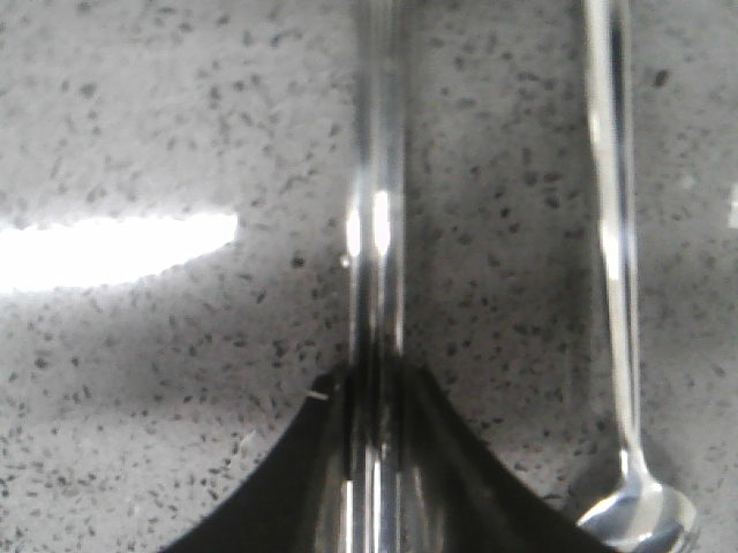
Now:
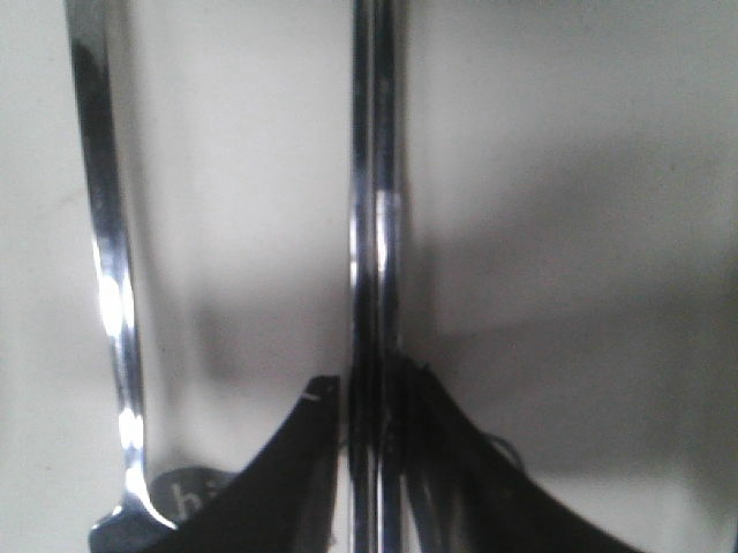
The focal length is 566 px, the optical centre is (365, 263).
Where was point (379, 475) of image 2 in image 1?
moved
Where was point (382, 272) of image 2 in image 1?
moved
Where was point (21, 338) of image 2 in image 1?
out of view
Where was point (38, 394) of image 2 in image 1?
out of view
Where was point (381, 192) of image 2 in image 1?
moved
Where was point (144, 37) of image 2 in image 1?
out of view
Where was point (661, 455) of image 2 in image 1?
out of view
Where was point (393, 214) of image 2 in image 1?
moved
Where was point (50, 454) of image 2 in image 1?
out of view
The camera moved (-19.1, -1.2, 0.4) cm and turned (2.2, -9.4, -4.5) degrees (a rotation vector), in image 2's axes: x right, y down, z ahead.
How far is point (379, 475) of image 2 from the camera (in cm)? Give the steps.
Match in image 1: it moved, so can't triangulate
Depth by eye: about 12.3 cm
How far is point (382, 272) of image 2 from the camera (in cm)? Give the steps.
Match in image 1: it moved, so can't triangulate
Depth by eye: about 11.6 cm
